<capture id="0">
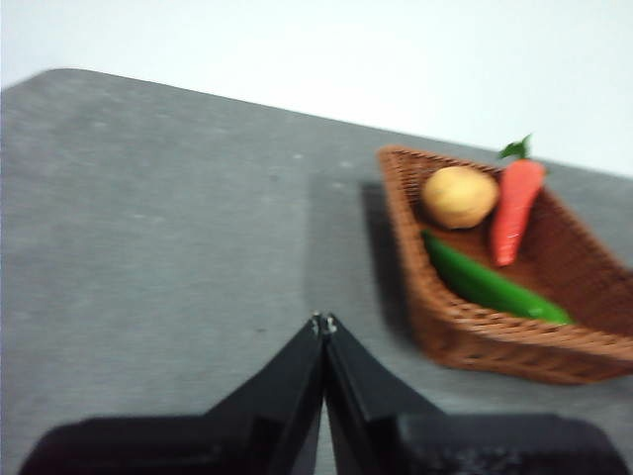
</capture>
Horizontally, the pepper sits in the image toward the right.
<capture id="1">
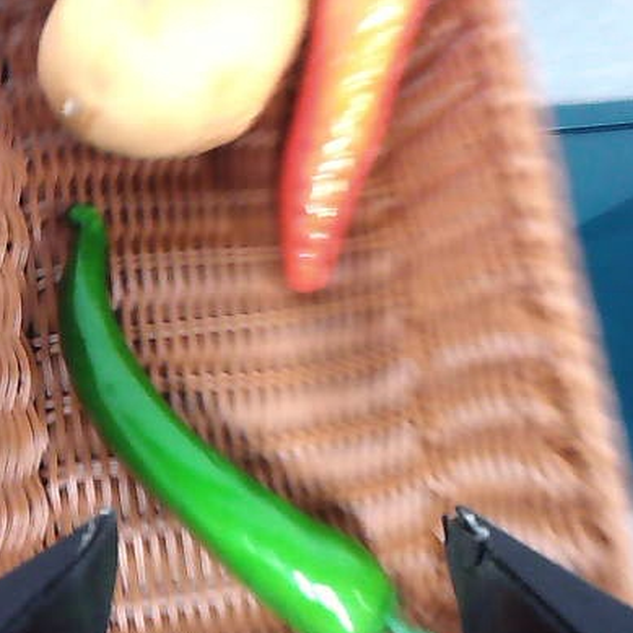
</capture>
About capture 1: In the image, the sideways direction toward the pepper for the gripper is left.
